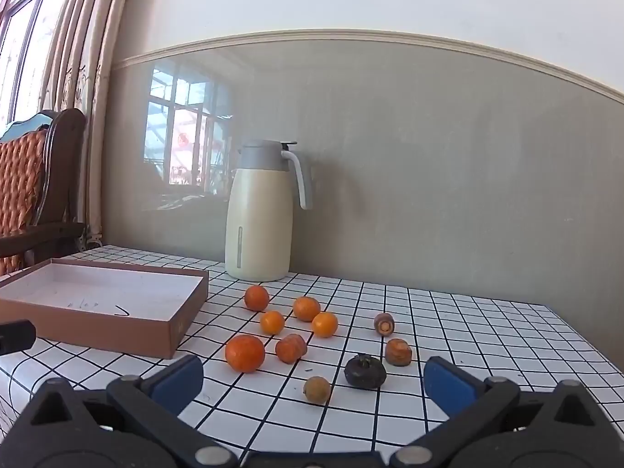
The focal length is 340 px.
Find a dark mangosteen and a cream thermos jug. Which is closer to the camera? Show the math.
Dark mangosteen: pixel (365, 371), depth ~ 33.8 cm
Cream thermos jug: pixel (261, 215), depth ~ 63.5 cm
Depths: 33.8 < 63.5
Answer: dark mangosteen
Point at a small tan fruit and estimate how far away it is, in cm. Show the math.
Position in the image: (316, 390)
Edges: (313, 404), (321, 376)
Apparent size = sqrt((321 - 313)**2 + (404 - 376)**2) = 29 px
Physical size ~ 2.7 cm
Distance from the camera = focal length * physical size / apparent size = 340 * 2.7 / 29 = 31.7 cm
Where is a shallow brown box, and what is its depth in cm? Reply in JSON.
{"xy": [95, 328], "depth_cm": 34.0}
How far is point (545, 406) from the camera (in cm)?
6.6
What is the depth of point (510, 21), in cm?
54.9
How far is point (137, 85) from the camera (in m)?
0.774
